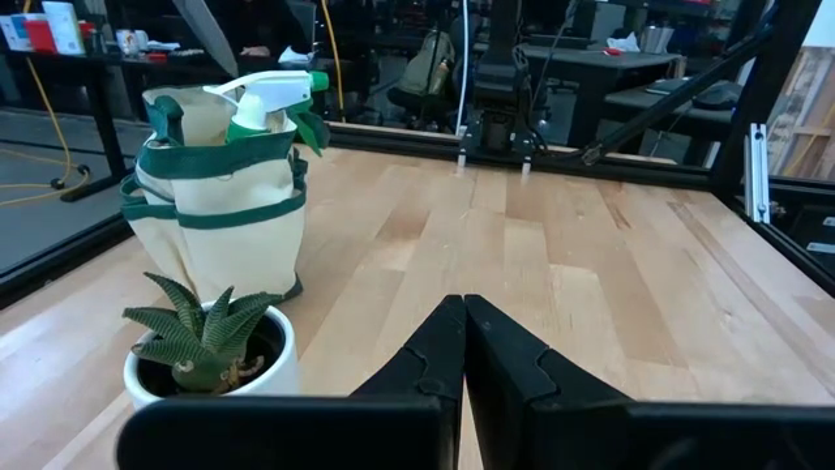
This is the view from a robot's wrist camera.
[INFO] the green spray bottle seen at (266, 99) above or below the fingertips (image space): above
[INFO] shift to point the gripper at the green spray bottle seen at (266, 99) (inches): left 5.3, up 1.8
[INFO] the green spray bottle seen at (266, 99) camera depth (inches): 13.3
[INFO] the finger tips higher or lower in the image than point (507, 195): lower
